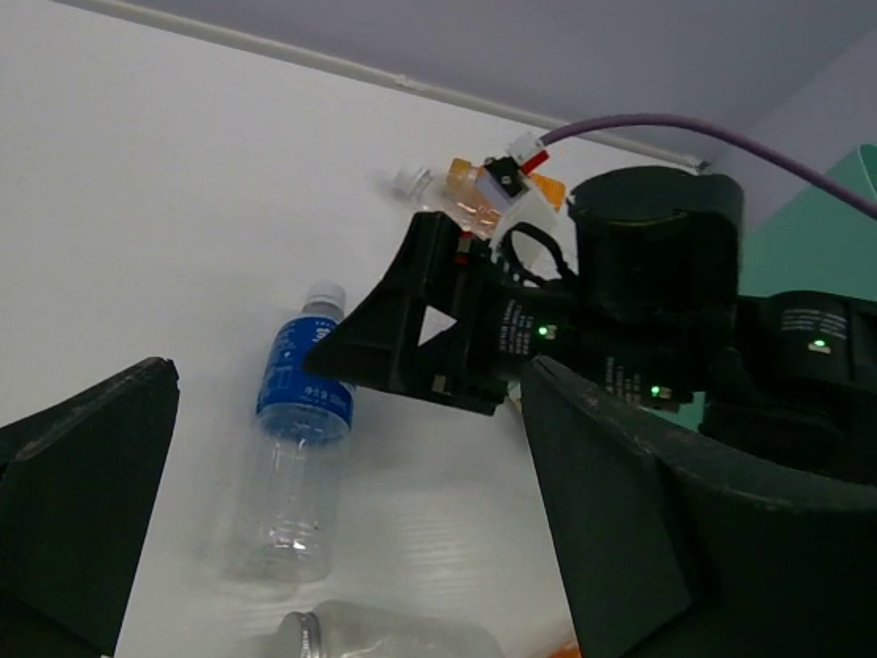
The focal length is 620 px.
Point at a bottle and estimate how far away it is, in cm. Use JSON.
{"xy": [300, 428], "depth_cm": 40.7}
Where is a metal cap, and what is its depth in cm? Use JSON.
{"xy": [294, 647], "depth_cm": 32.9}
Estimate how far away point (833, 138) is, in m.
0.838
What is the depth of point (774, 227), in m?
0.533
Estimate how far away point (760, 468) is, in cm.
8.1
